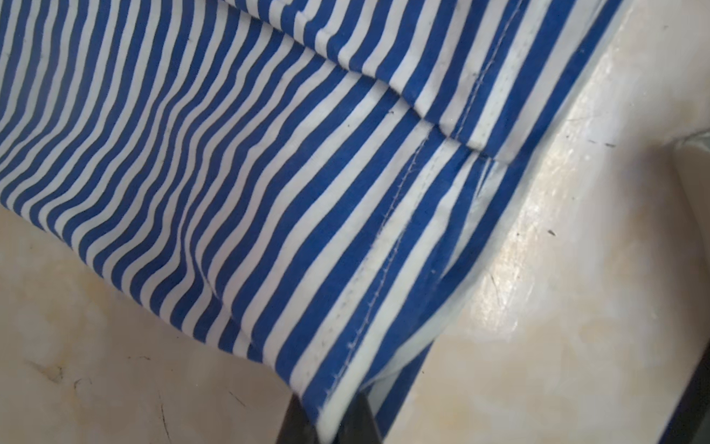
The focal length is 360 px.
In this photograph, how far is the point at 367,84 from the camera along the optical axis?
0.382 feet

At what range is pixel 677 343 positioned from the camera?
142 millimetres

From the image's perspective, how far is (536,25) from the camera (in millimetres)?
109

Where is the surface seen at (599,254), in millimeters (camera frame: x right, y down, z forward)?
(86, 10, 138)

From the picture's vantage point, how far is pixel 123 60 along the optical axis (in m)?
0.13

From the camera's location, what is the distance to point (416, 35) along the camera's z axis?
0.11 m

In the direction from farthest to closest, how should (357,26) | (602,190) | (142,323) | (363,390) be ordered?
(142,323) → (602,190) → (357,26) → (363,390)

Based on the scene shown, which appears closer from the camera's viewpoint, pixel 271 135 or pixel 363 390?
pixel 363 390

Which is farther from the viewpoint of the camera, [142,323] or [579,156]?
[142,323]

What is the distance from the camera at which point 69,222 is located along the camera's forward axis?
0.14 metres

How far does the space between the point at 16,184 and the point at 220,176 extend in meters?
0.10

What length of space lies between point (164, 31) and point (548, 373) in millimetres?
188

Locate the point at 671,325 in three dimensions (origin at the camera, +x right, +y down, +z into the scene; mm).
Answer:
(110, 33, 141)

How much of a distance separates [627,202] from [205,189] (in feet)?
0.49

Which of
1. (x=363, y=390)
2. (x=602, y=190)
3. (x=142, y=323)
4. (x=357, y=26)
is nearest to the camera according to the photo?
(x=363, y=390)

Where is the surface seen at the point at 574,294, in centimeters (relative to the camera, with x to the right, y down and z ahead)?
(7.8, 2.4, 14.1)

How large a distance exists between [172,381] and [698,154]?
21.1 centimetres

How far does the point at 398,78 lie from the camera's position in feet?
0.37

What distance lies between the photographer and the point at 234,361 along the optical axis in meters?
0.16

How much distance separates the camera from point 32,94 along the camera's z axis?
5.35 inches

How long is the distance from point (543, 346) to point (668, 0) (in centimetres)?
11.7

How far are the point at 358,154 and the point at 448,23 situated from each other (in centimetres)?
4.7

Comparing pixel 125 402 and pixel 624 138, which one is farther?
pixel 125 402
